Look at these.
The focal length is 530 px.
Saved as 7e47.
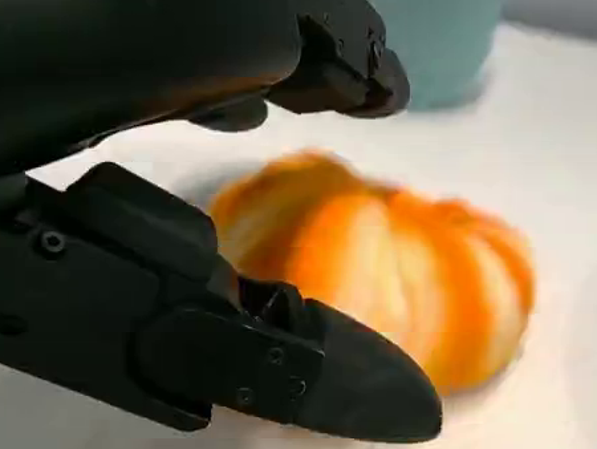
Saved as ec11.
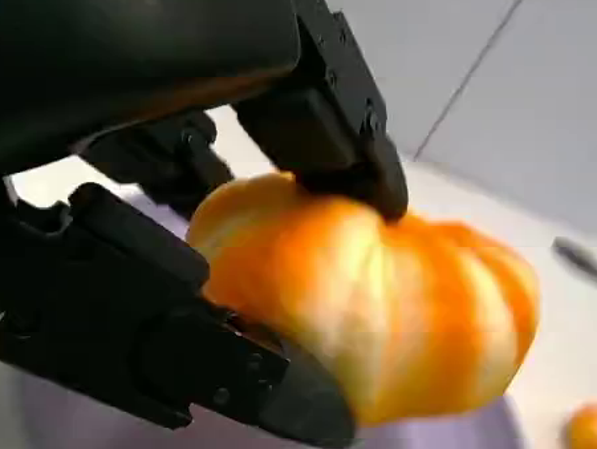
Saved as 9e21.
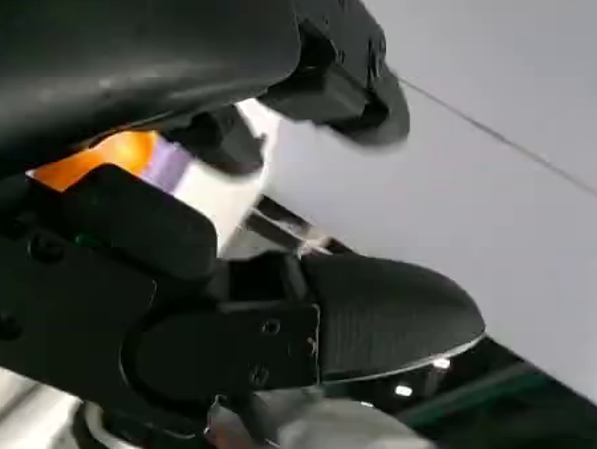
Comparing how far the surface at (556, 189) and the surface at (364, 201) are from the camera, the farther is the surface at (364, 201).
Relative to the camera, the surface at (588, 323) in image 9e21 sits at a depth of 803 mm.
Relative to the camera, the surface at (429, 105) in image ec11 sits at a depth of 410 mm.
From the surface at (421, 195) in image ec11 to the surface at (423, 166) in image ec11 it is 52 mm.
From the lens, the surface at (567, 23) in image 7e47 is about 394 mm away.
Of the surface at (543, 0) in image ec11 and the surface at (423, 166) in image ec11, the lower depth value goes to the surface at (543, 0) in image ec11.
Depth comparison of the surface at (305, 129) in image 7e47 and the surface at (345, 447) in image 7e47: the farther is the surface at (305, 129) in image 7e47.
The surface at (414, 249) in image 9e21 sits 869 mm from the camera.
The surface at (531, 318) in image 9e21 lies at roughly 858 mm from the camera.
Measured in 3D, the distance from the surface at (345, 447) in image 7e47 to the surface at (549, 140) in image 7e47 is 203 mm.
